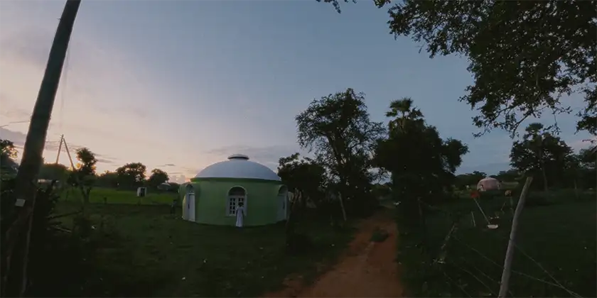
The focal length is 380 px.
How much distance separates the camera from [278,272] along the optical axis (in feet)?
35.4

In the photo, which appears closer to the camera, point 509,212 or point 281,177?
point 509,212

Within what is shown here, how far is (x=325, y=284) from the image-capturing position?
10156 millimetres

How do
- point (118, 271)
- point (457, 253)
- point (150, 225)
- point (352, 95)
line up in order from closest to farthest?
point (118, 271)
point (457, 253)
point (150, 225)
point (352, 95)

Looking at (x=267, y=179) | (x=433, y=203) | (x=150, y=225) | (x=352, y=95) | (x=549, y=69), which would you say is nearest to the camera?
(x=549, y=69)

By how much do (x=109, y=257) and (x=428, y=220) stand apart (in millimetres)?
13888

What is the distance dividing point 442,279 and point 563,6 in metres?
6.38

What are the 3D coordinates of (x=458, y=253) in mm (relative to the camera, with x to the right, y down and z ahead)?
(4707, 3092, 11094)

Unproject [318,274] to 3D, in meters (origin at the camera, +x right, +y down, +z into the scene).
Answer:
(0.59, 3.67, 11.01)

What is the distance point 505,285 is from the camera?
10.9 feet

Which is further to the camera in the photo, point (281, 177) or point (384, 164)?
point (281, 177)

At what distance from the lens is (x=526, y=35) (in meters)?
6.64

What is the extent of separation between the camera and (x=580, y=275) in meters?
8.80

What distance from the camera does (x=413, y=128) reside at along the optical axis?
13.7 meters

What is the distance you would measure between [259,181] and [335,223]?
15.9ft

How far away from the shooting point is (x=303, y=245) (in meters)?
13.2

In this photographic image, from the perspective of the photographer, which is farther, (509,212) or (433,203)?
(509,212)

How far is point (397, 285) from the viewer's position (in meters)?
9.92

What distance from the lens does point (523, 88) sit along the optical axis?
7.32m

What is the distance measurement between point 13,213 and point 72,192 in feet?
18.3

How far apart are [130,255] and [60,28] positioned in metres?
8.68

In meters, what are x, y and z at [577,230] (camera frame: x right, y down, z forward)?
(10.50, 3.09, 14.16)

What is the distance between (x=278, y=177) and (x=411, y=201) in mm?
11045
